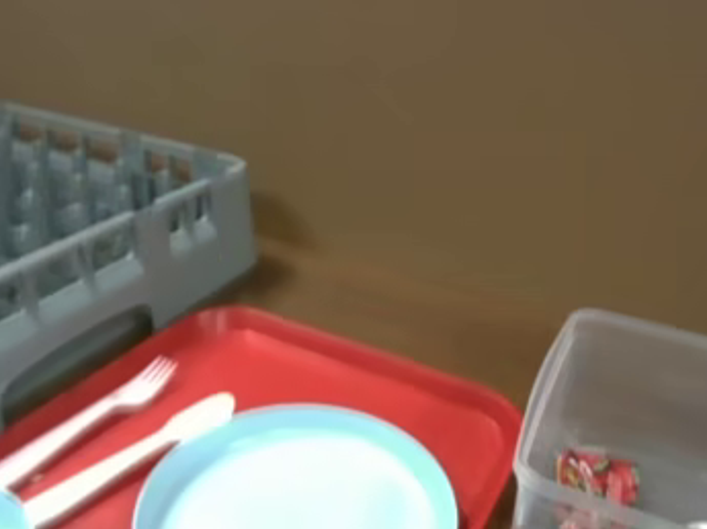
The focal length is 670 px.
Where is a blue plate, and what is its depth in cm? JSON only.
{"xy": [298, 519], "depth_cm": 39.9}
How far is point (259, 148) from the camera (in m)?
0.683
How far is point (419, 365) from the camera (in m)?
0.523
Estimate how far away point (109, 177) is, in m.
0.698
